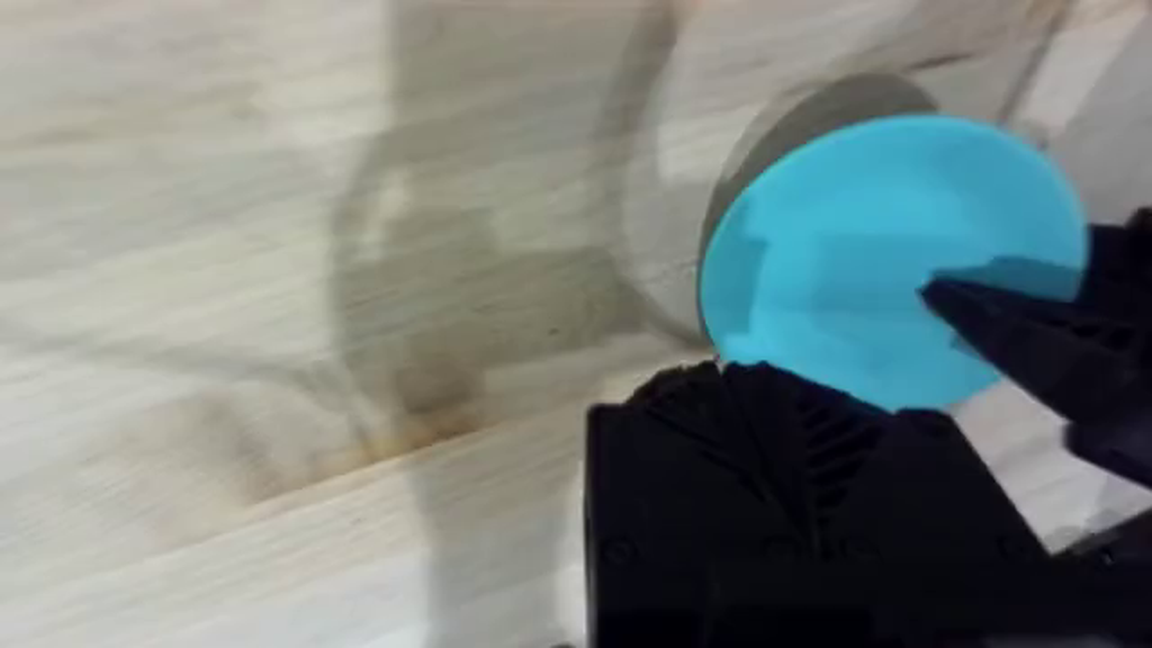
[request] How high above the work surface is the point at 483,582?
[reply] 0.000 metres.
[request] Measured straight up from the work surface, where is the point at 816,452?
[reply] 0.103 metres.
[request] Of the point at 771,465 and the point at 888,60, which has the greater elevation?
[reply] The point at 771,465.
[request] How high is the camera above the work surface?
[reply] 0.172 metres.
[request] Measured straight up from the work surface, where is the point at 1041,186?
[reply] 0.040 metres.
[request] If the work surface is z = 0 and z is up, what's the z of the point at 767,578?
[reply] 0.129 metres.
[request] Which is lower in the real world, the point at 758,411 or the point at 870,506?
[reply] The point at 758,411.
